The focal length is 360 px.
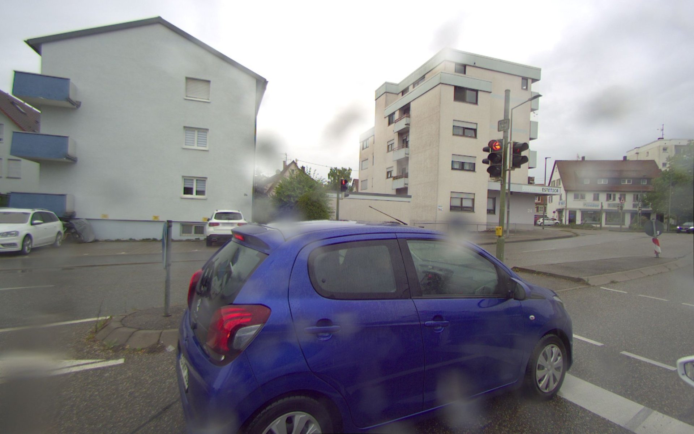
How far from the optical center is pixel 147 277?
748 inches

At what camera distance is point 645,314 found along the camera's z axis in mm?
12598

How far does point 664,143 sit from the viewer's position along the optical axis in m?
67.7

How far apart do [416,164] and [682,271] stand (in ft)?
76.2

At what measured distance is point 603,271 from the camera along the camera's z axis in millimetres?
8873

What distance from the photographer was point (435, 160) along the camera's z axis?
1154 inches

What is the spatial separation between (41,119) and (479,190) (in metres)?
29.6

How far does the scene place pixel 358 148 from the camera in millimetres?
51940

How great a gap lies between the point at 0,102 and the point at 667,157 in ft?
318

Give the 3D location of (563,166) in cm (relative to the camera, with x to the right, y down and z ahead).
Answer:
(4269, -1028, 7111)

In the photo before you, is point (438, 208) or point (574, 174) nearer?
point (438, 208)

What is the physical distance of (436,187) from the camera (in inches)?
1155

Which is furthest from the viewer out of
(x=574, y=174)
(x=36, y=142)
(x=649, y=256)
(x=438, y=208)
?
(x=574, y=174)

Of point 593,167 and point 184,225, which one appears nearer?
point 184,225

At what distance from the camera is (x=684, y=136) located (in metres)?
66.9

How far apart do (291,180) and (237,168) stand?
4247 millimetres

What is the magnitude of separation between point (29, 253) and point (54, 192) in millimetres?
6550

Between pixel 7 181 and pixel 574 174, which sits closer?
pixel 7 181

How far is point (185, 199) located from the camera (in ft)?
64.3

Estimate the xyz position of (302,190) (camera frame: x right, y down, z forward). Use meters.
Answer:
(-2.33, -1.40, 17.64)

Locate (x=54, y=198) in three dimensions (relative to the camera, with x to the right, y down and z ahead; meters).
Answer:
(-13.82, -0.96, 16.65)

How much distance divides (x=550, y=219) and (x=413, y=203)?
1899 inches

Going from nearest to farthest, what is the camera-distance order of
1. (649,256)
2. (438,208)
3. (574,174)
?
1. (649,256)
2. (438,208)
3. (574,174)
